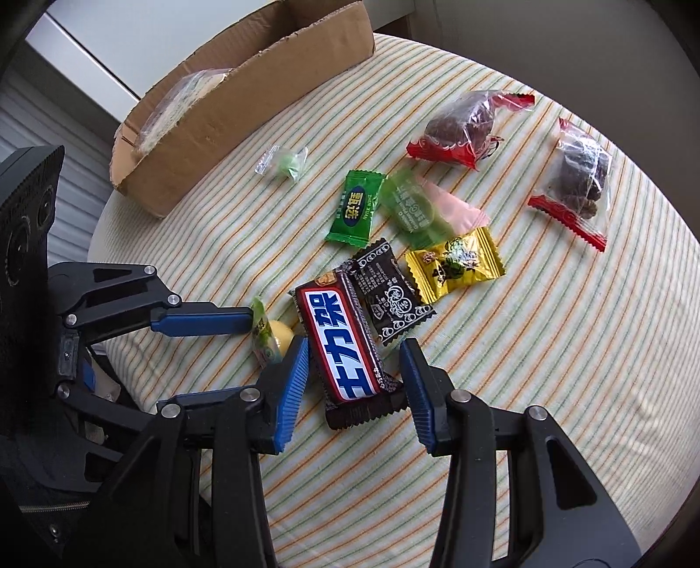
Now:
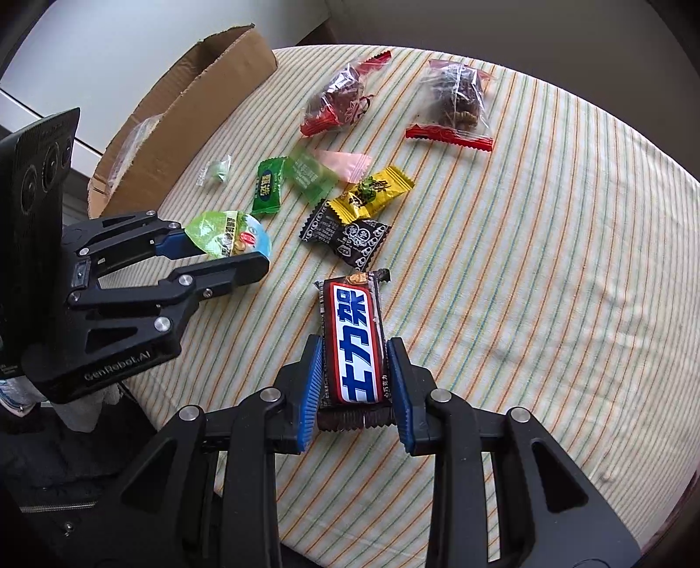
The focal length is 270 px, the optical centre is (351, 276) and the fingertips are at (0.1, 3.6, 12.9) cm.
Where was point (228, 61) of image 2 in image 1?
[324, 31]
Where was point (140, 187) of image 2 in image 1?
[181, 156]
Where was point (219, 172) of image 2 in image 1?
[290, 166]
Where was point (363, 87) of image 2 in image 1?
[493, 124]
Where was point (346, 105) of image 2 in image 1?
[478, 144]
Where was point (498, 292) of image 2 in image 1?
[568, 397]
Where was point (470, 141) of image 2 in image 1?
[588, 235]
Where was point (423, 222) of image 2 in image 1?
[527, 312]
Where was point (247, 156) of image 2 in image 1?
[329, 155]
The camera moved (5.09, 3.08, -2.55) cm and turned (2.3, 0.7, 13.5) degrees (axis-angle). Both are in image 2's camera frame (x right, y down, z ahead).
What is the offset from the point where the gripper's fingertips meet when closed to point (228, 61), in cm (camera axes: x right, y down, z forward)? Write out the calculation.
Match in image 1: (324, 31)
Lens distortion: too large to triangulate
Depth by eye ≈ 17.0 cm
Right of the camera ≈ -11.3 cm
Down from the camera ≈ -19.9 cm
From the fingertips = (right, down, depth) − fingertips = (-11.3, -19.9, 17.0) − (0.1, 3.6, 12.9) = (-11.4, -23.5, 4.1) cm
If I closed now, would that point be between the fingertips? no
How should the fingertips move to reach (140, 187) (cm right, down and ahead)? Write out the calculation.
Match in image 1: (181, 156)
Lens distortion: too large to triangulate
Depth by eye ≈ 18.4 cm
Right of the camera ≈ -19.6 cm
Down from the camera ≈ -8.3 cm
From the fingertips = (right, down, depth) − fingertips = (-19.6, -8.3, 18.4) − (0.1, 3.6, 12.9) = (-19.7, -11.9, 5.5) cm
If I closed now, would that point be between the fingertips? no
